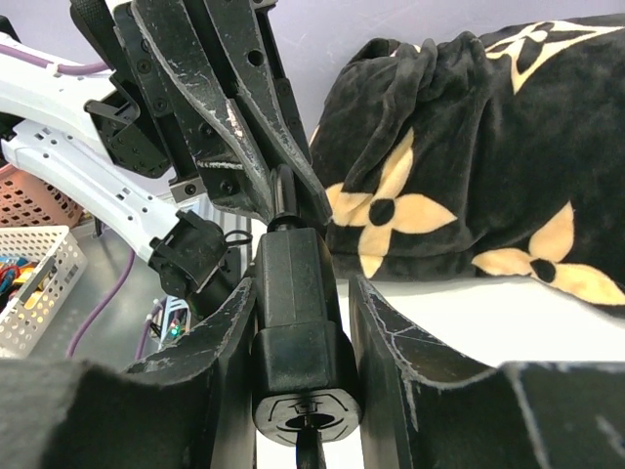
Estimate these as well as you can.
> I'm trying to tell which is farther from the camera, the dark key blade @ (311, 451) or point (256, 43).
Point (256, 43)
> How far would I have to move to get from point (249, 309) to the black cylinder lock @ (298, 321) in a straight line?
1.5 cm
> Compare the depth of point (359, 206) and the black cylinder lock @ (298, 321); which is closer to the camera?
The black cylinder lock @ (298, 321)
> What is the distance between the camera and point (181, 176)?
22.5 cm
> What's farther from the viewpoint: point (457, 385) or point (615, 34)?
Point (615, 34)
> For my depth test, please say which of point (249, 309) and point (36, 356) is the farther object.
Point (36, 356)
